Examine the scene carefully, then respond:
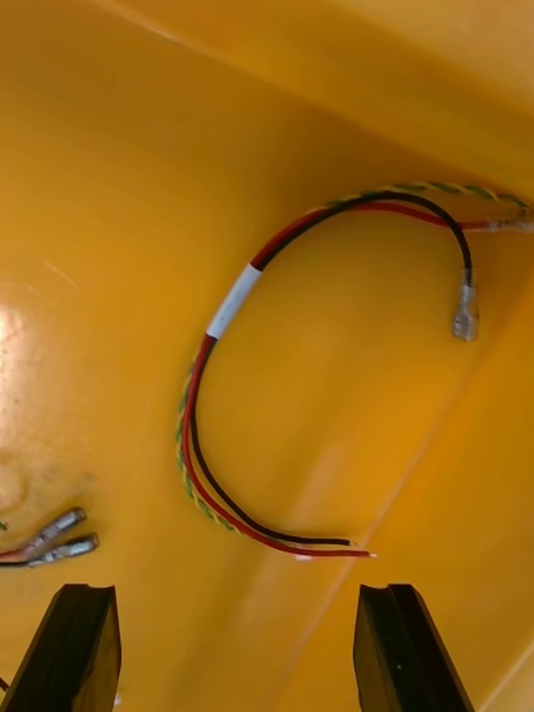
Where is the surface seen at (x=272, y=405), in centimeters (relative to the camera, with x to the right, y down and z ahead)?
(0.2, 1.5, 16.5)

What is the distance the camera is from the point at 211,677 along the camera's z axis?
0.206m

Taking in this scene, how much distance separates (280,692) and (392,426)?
122mm

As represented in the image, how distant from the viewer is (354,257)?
151mm

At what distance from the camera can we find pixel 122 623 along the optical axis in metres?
0.191

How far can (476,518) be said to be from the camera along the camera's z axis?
6.05 inches

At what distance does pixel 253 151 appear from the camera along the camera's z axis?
0.137m

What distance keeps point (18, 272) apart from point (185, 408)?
0.198 ft

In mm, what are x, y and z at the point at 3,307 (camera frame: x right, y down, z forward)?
(-73, -13, 143)

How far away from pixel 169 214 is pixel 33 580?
132mm

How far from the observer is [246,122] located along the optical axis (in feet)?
0.440

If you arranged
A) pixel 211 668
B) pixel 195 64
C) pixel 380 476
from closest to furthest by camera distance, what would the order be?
pixel 195 64 → pixel 380 476 → pixel 211 668

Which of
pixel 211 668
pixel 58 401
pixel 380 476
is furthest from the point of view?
pixel 211 668

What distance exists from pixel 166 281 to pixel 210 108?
0.046 meters

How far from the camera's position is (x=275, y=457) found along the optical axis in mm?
172

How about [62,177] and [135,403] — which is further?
[135,403]

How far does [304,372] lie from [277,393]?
0.011 m

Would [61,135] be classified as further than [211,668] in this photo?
No

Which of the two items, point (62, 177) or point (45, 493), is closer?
point (62, 177)

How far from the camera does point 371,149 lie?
140 mm

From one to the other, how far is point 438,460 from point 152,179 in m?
0.122

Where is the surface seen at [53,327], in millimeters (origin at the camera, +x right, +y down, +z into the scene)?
(-60, -8, 147)

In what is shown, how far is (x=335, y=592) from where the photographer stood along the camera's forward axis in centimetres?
19.7
